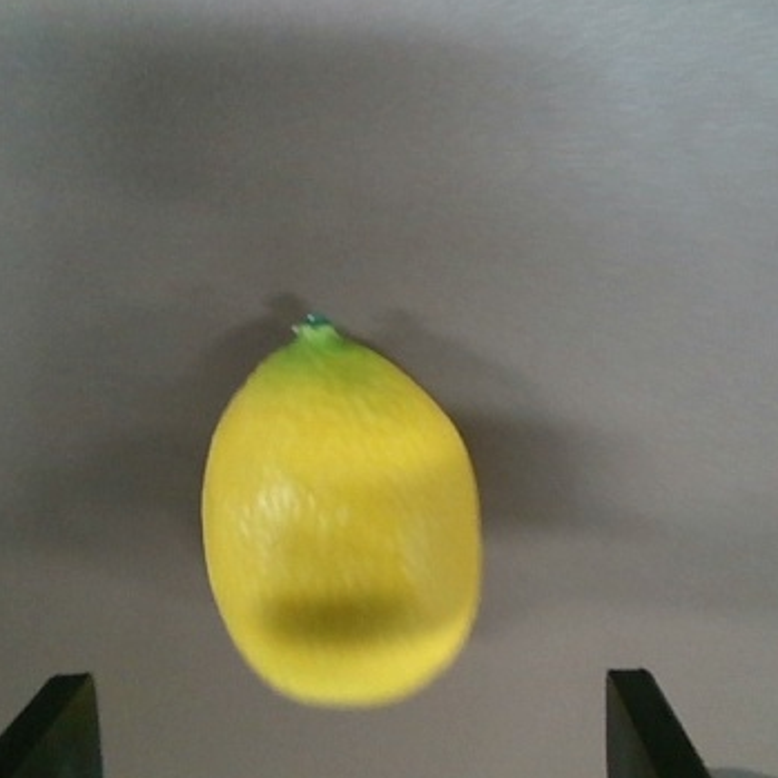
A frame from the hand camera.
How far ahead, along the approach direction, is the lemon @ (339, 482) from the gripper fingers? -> 0.038 metres
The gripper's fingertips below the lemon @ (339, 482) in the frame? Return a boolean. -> True
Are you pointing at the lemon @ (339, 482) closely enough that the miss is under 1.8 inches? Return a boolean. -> True
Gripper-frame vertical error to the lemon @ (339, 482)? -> Up: 0.030 metres
